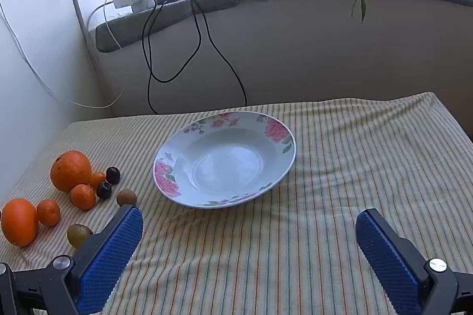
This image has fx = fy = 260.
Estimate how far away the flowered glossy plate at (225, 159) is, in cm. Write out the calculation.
True span: about 17.5 cm
Edge pixels: (154, 179), (294, 140)
Span in pixels = sqrt((294 - 154)^2 + (179 - 140)^2) = 145 px
Distance from the camera = focal length * true span / span in pixels = 260 * 17.5 / 145 = 31.4 cm
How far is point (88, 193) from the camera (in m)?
0.298
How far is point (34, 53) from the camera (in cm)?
43.1
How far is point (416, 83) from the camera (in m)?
0.557
